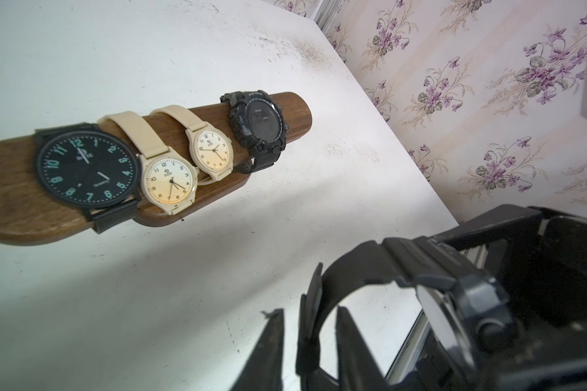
gripper axis vs the black watch located at 86,163: inside 2 in? (Y/N)
=> N
gripper axis vs the dark wooden stand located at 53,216: inside 2 in? (Y/N)
=> N
Estimate how much forward motion is left before the fingertips draw even with the black watch located at 86,163. Answer in inches. A rough figure will do. Just the number.
=> 2
Camera distance of the dark wooden stand, in inches? A rough figure will do. Just the number.
=> 4
